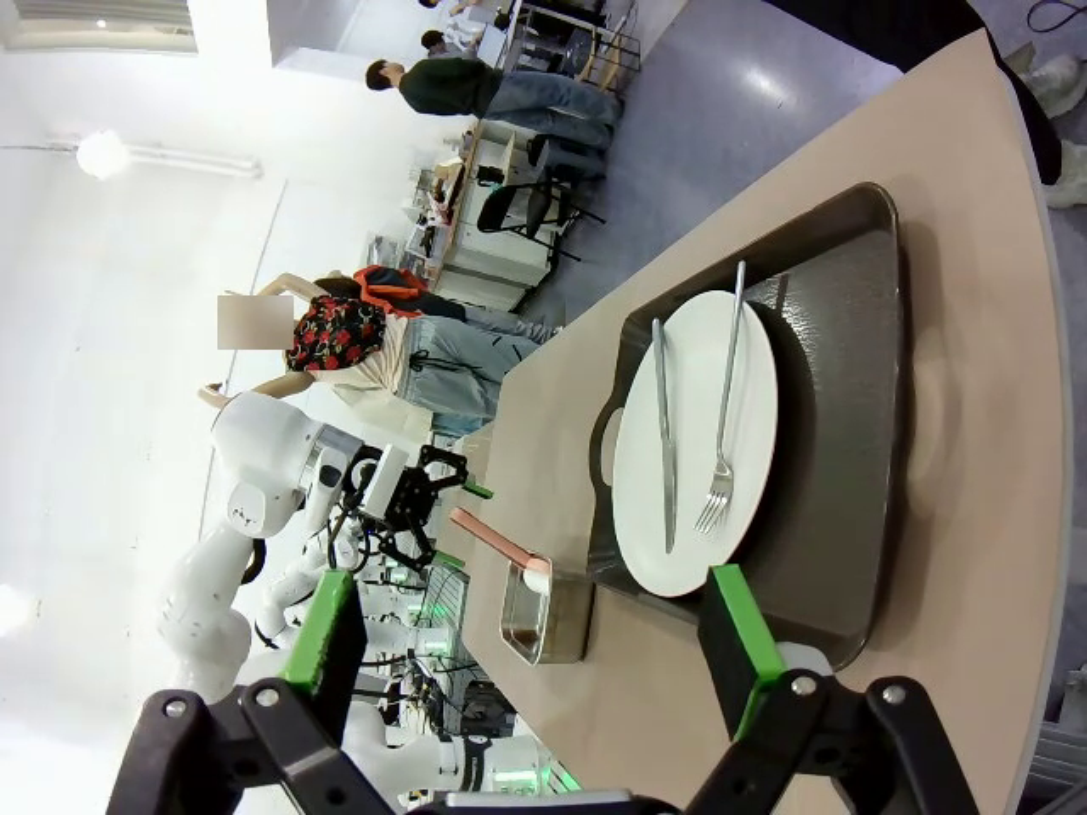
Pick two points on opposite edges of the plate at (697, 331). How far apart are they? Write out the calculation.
Physical size: about 25.2 cm
Edge pixels: (665, 594), (725, 293)
Size in the image = sqrt((725 - 665)^2 + (594 - 293)^2) = 307 px
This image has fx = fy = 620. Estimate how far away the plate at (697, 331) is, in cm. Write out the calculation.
Depth = focal length * physical size / size in the image = 620 * 25.2 / 307 = 50.9 cm
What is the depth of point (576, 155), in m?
3.33
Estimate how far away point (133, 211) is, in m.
3.60
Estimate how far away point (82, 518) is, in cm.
343.5
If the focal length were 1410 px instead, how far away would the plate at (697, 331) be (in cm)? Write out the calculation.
Depth = focal length * physical size / size in the image = 1410 * 25.2 / 307 = 115.7 cm
